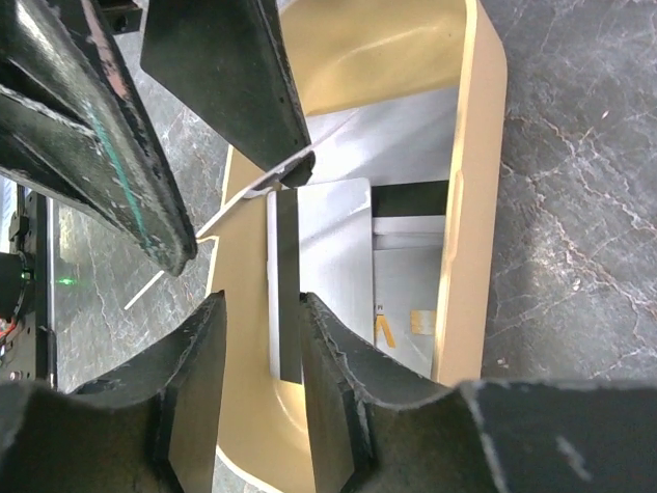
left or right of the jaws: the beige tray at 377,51 right
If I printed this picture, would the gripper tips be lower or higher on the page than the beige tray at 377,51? lower
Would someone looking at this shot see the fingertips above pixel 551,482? yes
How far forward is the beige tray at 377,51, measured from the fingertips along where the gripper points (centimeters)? 11.1 cm
